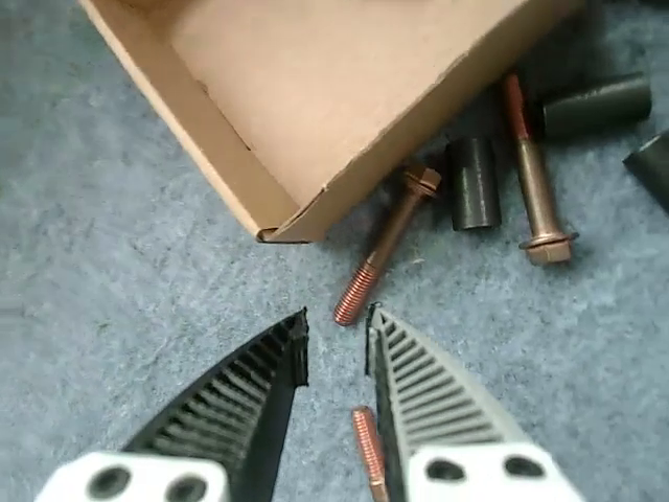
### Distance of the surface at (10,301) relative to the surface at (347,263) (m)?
My estimate is 0.20 m.

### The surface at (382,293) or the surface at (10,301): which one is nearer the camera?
Closer: the surface at (382,293)

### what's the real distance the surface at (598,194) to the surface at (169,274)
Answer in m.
My estimate is 0.19 m.

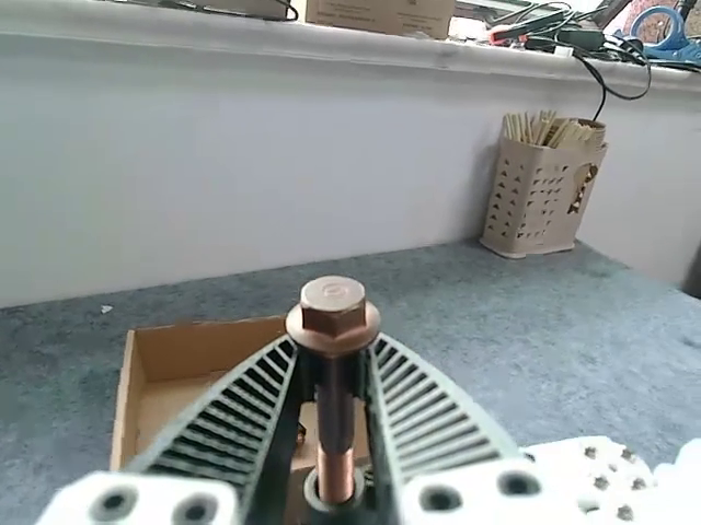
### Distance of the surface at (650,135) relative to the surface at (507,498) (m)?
My estimate is 0.93 m.

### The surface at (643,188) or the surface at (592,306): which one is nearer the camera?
Closer: the surface at (592,306)

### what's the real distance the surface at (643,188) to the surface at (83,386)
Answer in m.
My estimate is 0.93 m.

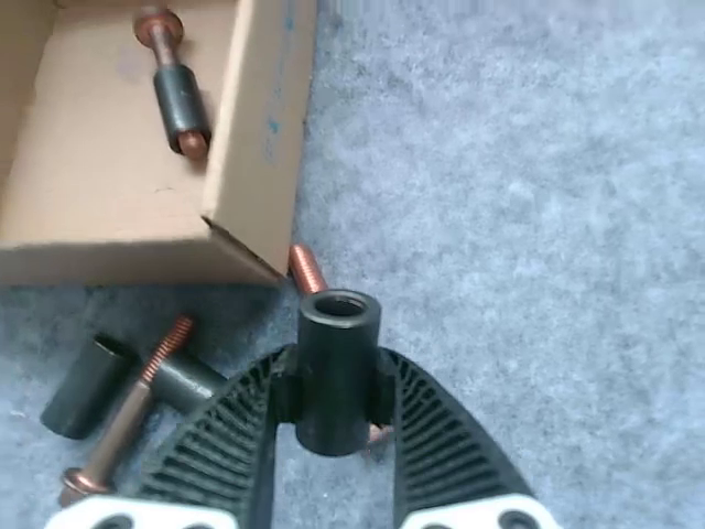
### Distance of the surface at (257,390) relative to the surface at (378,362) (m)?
My estimate is 0.03 m.

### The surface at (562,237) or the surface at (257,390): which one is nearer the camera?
Closer: the surface at (257,390)

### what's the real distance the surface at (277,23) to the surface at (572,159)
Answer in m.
My estimate is 0.11 m.

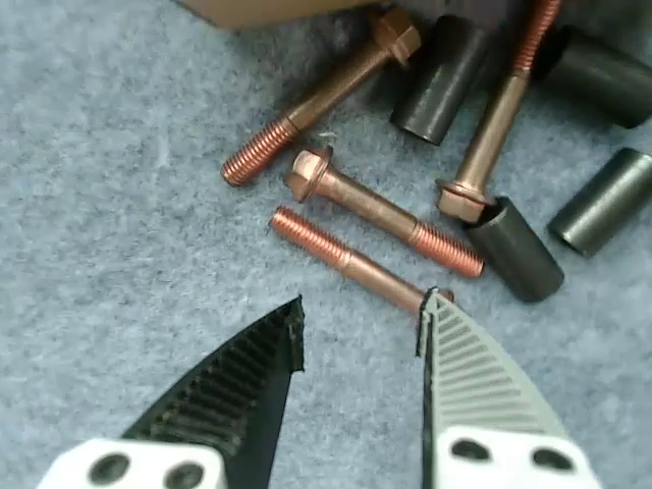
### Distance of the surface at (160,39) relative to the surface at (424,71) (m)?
My estimate is 0.08 m.

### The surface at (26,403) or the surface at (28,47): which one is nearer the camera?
Closer: the surface at (28,47)

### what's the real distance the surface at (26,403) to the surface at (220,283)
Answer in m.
My estimate is 0.10 m.

